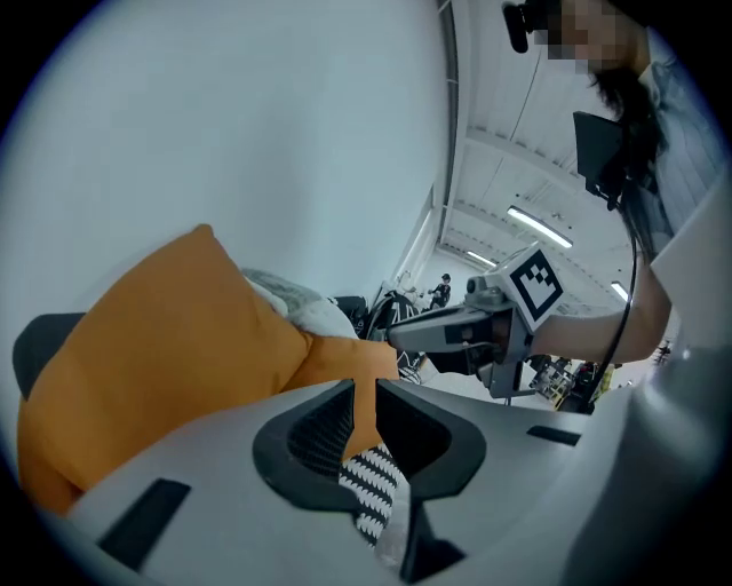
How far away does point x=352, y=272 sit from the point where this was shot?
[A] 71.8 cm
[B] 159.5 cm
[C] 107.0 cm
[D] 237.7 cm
[C]
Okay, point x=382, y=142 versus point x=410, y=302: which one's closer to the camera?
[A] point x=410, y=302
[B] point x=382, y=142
[B]
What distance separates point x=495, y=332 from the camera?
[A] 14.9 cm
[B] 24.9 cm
[A]
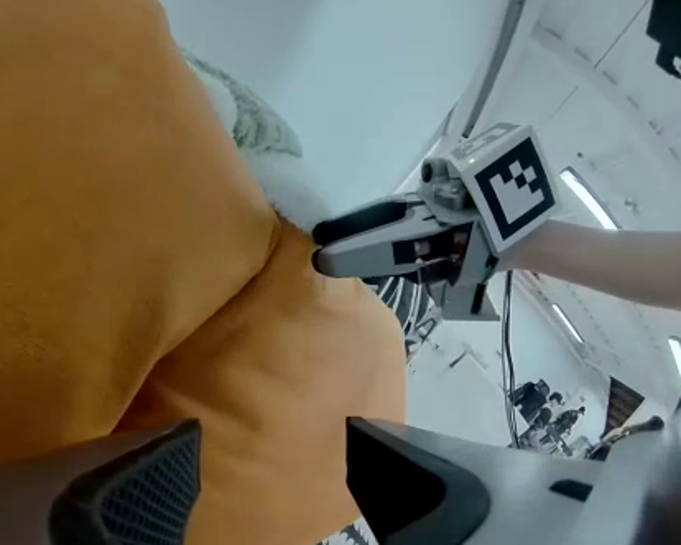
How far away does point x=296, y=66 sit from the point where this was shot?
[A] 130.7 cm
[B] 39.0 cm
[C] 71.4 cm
[B]
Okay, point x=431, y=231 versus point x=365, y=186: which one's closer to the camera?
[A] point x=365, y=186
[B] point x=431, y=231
[B]
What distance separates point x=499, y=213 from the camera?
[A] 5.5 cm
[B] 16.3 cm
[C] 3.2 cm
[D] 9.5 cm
[B]
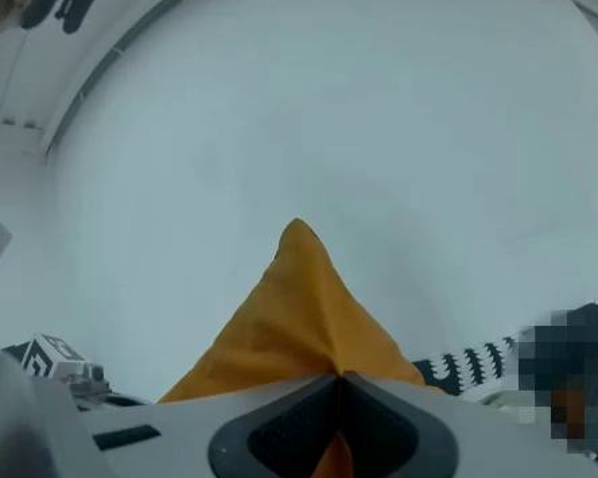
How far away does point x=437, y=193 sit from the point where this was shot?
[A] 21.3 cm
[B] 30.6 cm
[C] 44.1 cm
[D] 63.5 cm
[C]
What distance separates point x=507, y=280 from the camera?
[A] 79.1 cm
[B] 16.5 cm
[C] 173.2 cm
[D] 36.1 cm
[D]
